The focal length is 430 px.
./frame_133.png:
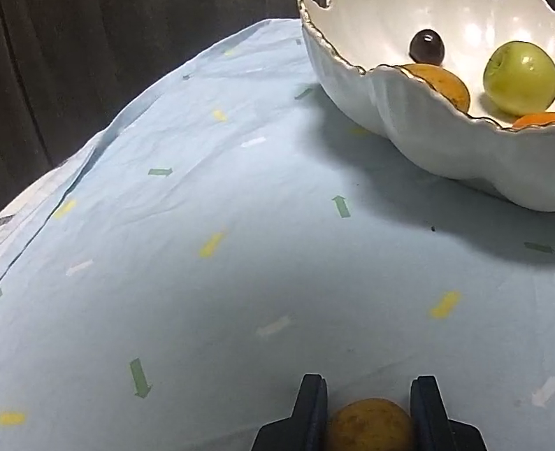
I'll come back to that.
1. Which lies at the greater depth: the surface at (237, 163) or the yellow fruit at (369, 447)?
surface at (237, 163)
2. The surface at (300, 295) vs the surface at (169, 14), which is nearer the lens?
surface at (300, 295)
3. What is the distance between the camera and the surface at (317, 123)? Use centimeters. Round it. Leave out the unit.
25
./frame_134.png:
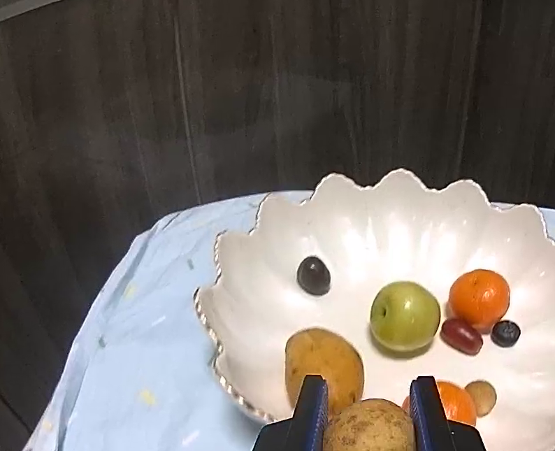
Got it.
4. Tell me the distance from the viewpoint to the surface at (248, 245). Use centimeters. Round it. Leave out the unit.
32
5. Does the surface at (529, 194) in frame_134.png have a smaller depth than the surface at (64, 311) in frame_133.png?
nope
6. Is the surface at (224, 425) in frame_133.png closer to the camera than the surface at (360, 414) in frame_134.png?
nope
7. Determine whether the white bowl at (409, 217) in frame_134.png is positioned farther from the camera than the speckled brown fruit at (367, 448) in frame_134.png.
yep
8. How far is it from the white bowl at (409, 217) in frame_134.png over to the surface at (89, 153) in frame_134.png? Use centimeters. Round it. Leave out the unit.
35
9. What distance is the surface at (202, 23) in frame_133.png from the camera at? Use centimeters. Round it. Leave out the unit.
48
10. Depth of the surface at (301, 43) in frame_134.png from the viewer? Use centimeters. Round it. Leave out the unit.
49
